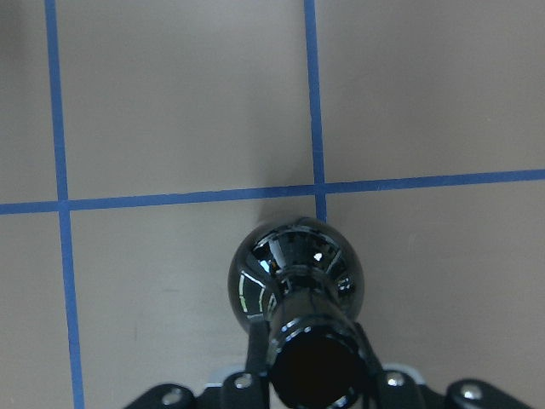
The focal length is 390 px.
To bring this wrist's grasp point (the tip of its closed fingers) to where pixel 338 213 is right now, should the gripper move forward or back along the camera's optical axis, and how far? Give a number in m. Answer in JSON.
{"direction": "forward", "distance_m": 0.206}

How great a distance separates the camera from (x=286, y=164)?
0.36 m

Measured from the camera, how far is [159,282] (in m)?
0.37

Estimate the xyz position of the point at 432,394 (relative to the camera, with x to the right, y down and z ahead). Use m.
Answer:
(0.046, 0.056, 0.116)

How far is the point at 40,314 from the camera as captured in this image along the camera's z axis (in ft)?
1.20

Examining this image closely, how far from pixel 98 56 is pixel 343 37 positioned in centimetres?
22.6

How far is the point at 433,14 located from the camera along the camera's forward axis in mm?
362

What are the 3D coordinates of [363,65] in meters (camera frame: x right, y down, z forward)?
(0.080, -0.128, 0.363)

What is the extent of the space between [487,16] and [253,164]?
0.26 metres

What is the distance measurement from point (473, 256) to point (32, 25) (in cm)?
46.1

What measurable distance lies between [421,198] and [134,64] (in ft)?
0.96

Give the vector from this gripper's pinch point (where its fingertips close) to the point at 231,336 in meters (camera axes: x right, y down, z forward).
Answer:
(-0.054, 0.065, 0.208)

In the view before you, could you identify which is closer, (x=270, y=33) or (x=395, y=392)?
(x=395, y=392)

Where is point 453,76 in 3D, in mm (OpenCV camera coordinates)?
(164, -118, 364)

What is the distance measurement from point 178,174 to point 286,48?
0.502 feet

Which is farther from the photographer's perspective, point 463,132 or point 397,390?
point 463,132

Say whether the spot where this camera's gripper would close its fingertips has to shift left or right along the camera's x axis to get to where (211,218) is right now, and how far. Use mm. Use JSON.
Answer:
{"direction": "left", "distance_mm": 72}

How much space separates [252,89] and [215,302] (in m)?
0.20

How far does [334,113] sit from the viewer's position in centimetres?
36.4

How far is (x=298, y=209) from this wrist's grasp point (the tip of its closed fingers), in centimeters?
21.3

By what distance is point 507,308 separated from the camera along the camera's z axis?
37.1cm

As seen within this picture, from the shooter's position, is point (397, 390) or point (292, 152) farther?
point (292, 152)

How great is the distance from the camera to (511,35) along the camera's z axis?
36.3 centimetres

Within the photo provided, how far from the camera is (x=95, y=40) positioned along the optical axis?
36.0cm

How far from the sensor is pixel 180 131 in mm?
363
